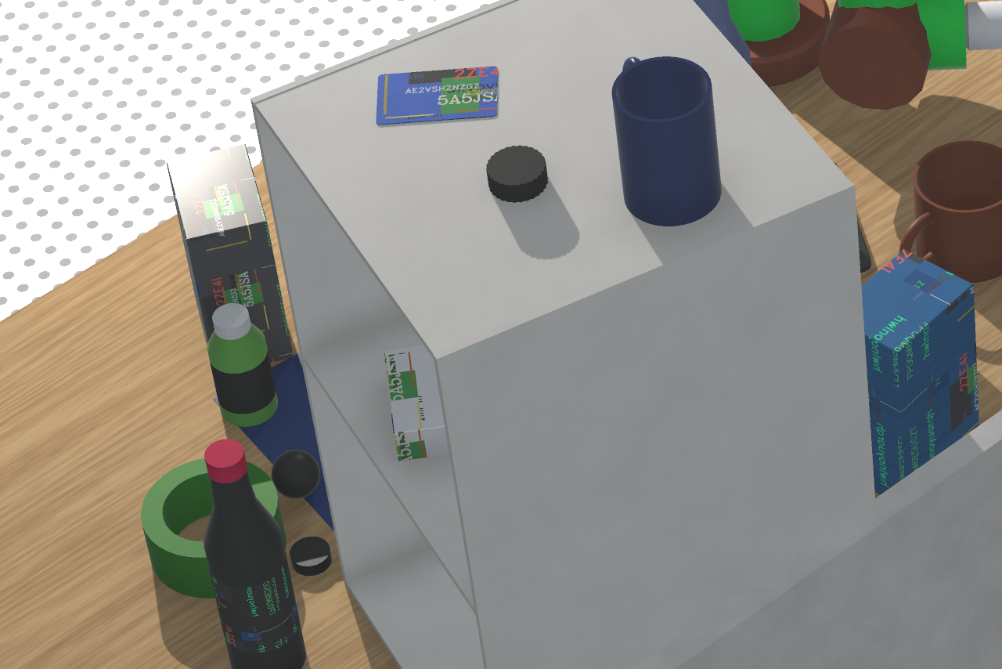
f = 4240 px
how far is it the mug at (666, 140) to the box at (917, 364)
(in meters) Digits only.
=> 0.53
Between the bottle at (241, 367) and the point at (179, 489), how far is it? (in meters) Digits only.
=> 0.12
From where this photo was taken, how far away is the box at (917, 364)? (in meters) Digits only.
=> 3.29
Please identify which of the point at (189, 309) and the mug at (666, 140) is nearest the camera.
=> mug at (666, 140)
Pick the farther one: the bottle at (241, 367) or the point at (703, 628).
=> bottle at (241, 367)
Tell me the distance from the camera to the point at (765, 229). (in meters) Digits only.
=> 2.88
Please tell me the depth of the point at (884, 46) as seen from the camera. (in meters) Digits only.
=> 3.61
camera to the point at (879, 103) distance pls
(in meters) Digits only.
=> 3.66
